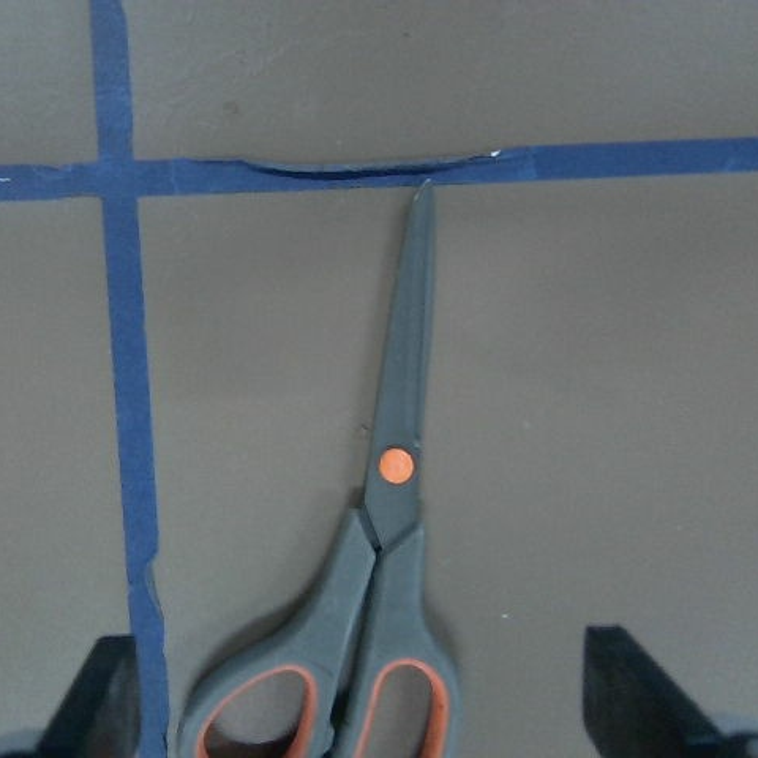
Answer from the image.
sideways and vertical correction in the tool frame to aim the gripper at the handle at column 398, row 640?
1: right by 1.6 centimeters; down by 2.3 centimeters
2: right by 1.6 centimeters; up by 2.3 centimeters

1

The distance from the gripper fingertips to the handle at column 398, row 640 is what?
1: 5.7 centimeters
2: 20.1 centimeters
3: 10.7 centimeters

1

